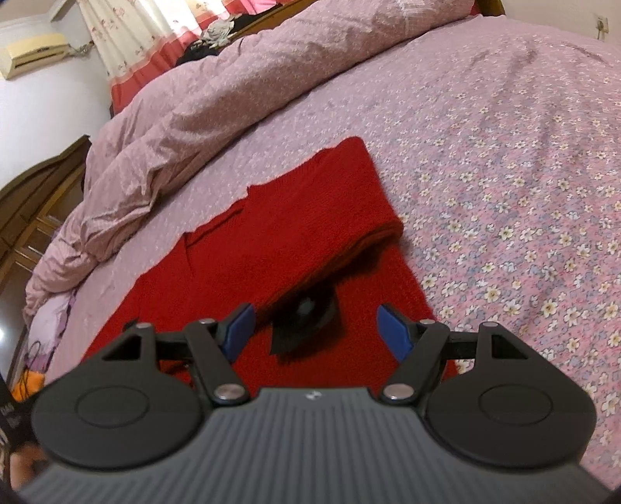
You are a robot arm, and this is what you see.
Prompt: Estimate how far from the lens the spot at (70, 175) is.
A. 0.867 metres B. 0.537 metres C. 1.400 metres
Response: C.

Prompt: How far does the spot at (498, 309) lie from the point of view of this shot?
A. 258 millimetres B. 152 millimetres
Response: B.

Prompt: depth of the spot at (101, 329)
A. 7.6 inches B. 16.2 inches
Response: B.

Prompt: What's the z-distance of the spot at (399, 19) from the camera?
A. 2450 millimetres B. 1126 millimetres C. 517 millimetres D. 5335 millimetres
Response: C.

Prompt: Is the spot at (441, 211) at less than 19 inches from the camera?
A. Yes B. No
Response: A.

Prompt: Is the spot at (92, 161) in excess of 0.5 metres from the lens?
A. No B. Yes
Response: B.

